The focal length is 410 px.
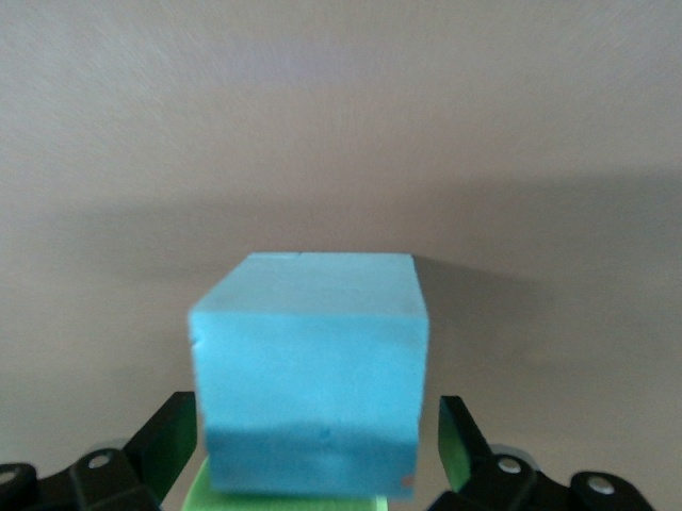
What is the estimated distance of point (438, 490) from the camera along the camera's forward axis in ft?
0.608

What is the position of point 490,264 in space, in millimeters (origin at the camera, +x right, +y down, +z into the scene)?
(54, 2, 153)

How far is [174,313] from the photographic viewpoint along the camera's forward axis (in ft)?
0.553

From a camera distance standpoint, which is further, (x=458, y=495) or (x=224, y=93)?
(x=224, y=93)

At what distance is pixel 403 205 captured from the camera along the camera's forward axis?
14.8 centimetres

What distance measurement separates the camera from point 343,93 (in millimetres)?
138

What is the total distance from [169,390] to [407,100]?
0.504ft

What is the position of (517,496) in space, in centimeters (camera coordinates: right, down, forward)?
(3.9, 5.4, 9.3)

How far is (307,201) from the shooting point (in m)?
0.149

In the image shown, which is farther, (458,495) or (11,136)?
(11,136)

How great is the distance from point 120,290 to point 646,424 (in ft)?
0.730

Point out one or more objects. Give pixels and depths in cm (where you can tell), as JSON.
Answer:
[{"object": "light blue block", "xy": [310, 352], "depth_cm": 10.4}, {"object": "green block", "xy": [289, 503]}]

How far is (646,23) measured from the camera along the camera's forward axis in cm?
12.7

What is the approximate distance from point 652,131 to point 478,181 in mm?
58

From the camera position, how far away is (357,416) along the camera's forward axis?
0.109 meters

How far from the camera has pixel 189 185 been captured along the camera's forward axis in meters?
0.152

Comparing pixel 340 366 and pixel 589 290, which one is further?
pixel 589 290

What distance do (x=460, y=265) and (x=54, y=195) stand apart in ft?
0.516
